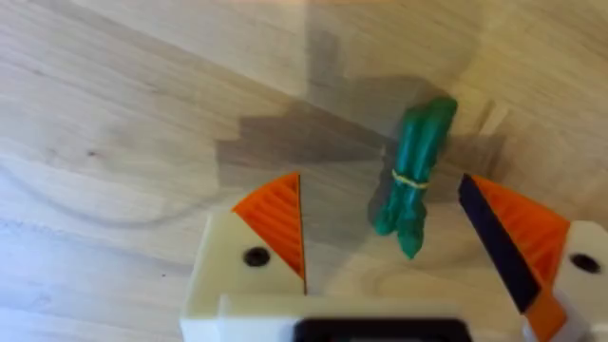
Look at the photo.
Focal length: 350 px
Along the camera's viewing axis, the spot at pixel <429, 129> is 18 centimeters out.
From the viewpoint of this photo, the spot at pixel <461, 296> is 30 centimeters away.
The spot at pixel <47, 202> lies at roughly 21 centimeters from the camera.
The direct distance between the spot at pixel <62, 183> and the spot at pixel <224, 108> works out to 11 centimeters.
In this image, the depth of the spot at pixel <224, 108> is roughly 19 centimeters.
Taking depth into account, the spot at pixel <461, 296> and the spot at pixel <451, 165> are 14 centimeters apart.
The range from the camera to the spot at pixel <197, 187> is 22 centimeters.
